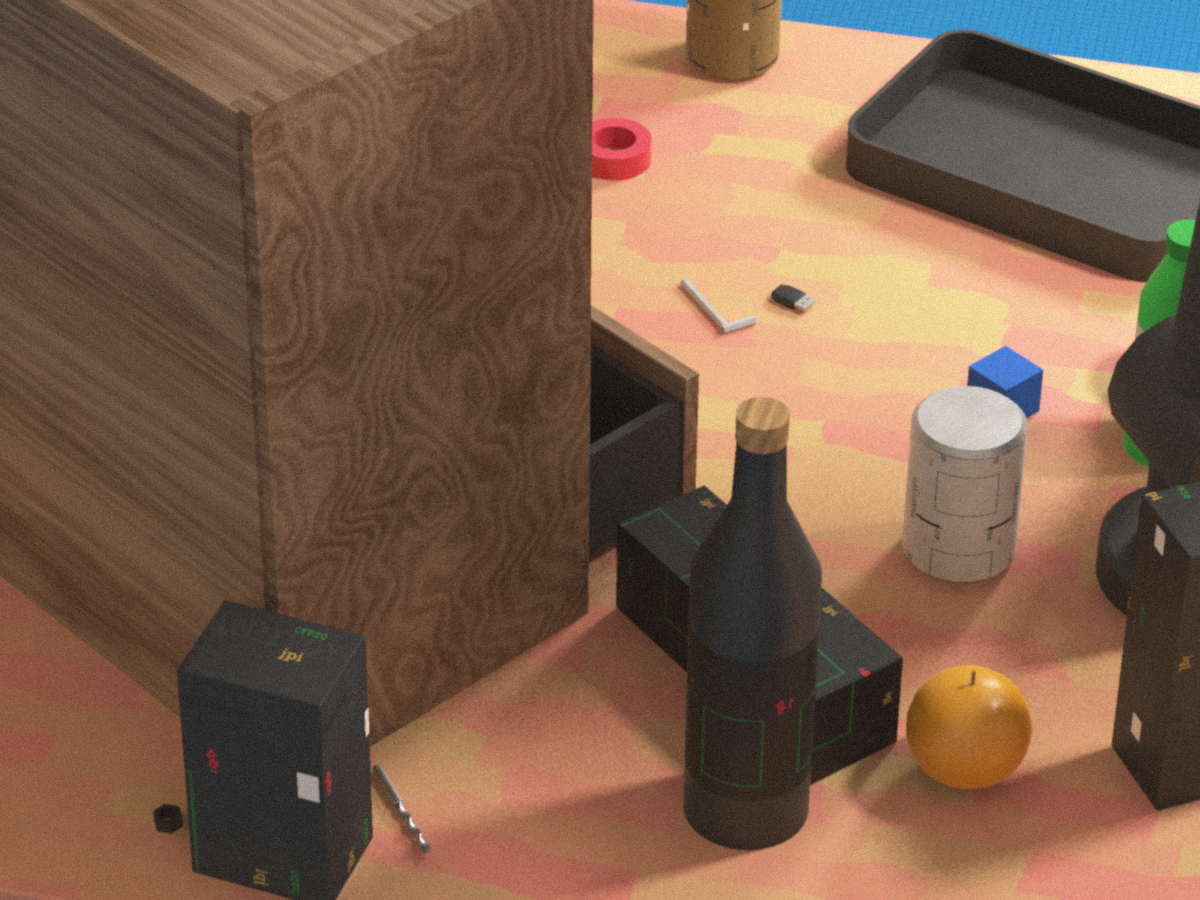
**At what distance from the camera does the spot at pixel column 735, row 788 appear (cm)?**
232

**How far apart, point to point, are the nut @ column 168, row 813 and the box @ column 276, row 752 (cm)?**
15

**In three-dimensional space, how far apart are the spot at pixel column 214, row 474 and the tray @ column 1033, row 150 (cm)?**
89

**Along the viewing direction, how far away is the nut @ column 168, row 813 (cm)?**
237

